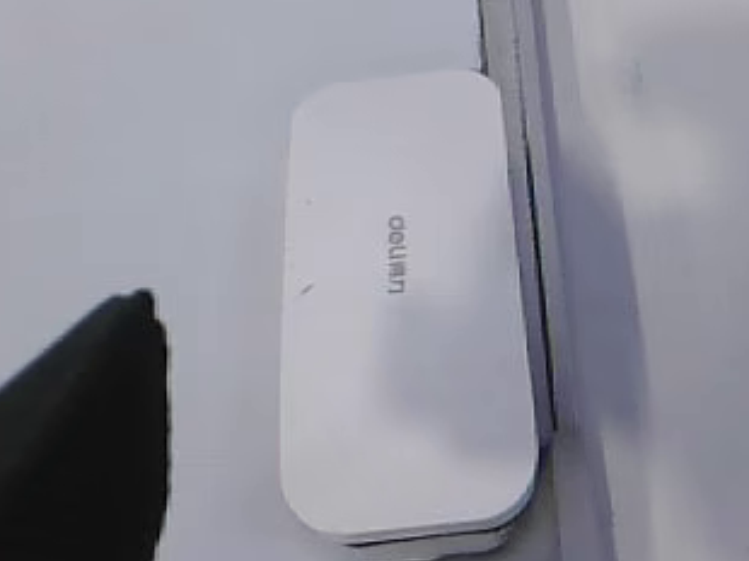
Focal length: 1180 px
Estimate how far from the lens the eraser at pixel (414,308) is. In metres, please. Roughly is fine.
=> 0.30 metres.
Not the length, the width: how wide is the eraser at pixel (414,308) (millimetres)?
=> 61 millimetres.
